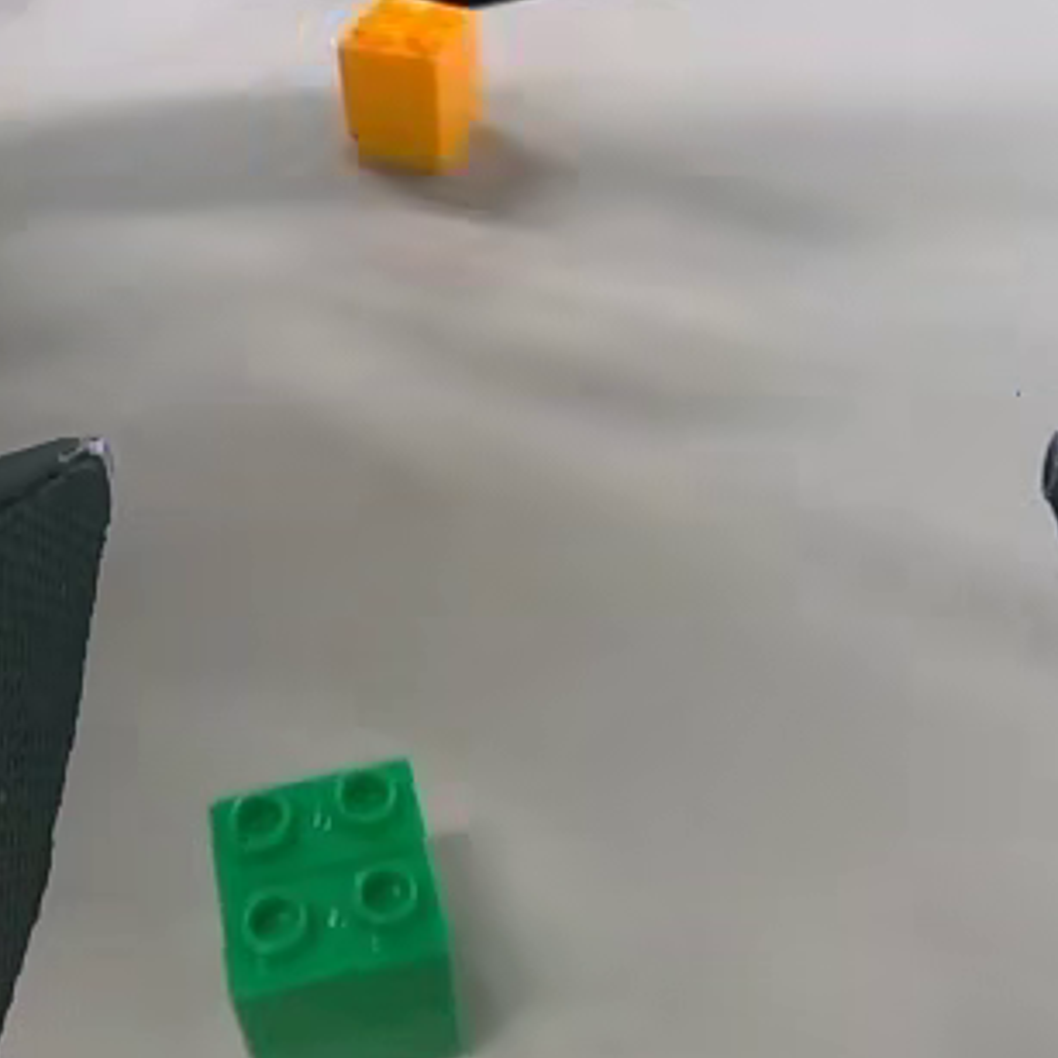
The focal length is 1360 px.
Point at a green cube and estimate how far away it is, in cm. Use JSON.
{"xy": [339, 921], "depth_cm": 18.4}
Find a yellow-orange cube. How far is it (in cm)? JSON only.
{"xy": [408, 84], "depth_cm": 36.4}
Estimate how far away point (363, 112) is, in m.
0.38
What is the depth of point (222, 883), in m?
0.19
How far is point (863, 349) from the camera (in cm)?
31.3
